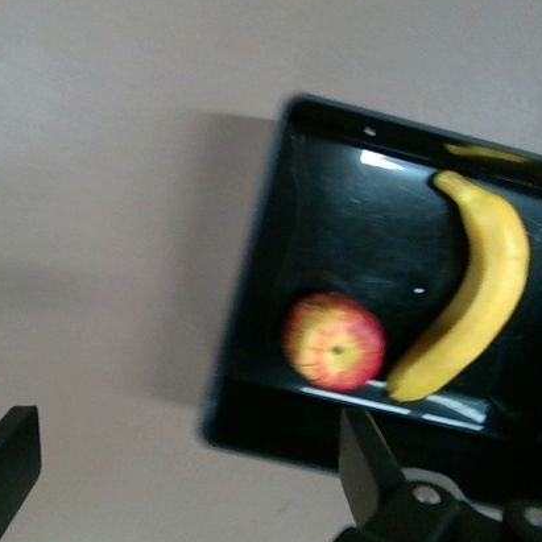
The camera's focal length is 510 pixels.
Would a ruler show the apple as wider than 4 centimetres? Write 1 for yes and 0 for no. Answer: 1
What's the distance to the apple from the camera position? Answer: Around 36.9 centimetres.
